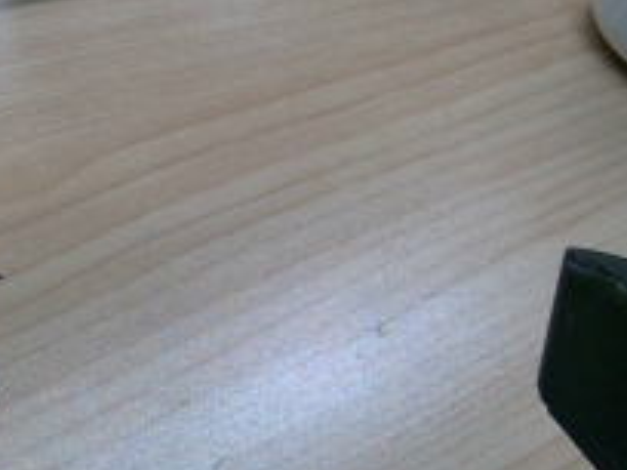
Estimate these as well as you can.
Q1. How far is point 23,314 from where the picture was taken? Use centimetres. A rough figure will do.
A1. 14 centimetres.

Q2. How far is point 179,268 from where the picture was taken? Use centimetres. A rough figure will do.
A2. 15 centimetres.

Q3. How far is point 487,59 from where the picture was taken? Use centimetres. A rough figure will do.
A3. 24 centimetres.

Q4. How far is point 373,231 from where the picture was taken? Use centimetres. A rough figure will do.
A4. 18 centimetres.

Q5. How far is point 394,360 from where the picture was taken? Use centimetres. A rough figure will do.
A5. 15 centimetres.

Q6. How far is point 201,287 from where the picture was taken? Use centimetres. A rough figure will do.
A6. 15 centimetres.

